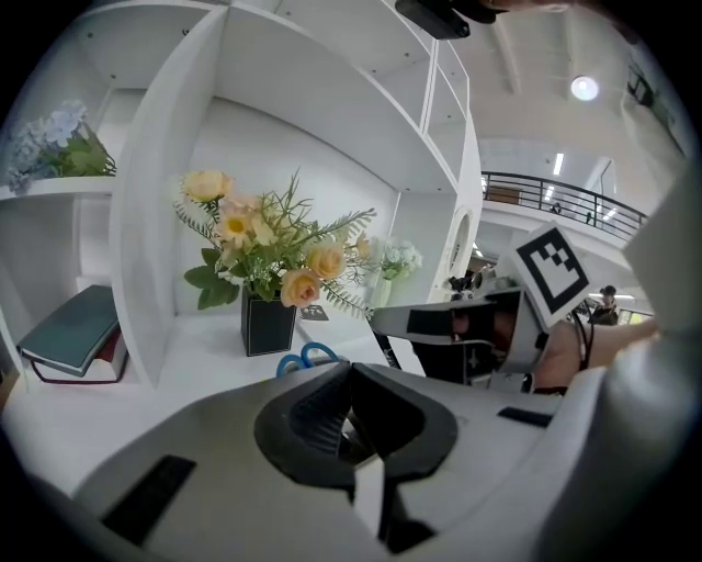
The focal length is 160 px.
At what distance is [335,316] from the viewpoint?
489 millimetres

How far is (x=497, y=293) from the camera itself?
0.095 metres

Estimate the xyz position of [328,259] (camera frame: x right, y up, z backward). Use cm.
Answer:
(-2.0, 1.9, -14.7)

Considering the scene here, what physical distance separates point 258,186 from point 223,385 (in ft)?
1.373

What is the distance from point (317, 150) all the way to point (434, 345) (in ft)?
1.710

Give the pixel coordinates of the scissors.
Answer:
(307, 357)

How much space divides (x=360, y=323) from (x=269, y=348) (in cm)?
27.8

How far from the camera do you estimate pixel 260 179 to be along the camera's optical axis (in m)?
0.335

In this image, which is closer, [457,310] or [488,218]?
[457,310]

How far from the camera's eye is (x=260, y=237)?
0.105m

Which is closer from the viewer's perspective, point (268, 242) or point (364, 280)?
point (268, 242)

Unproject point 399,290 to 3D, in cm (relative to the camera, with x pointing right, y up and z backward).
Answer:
(19.6, -3.7, -64.3)

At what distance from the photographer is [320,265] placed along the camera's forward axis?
14.4cm

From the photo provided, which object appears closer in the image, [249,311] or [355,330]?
[249,311]

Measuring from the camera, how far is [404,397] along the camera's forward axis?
60mm

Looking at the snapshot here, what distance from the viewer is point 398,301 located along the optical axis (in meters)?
0.645

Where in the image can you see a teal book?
(71, 329)

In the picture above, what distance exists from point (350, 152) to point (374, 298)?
0.529 metres

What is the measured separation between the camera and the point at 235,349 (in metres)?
0.265
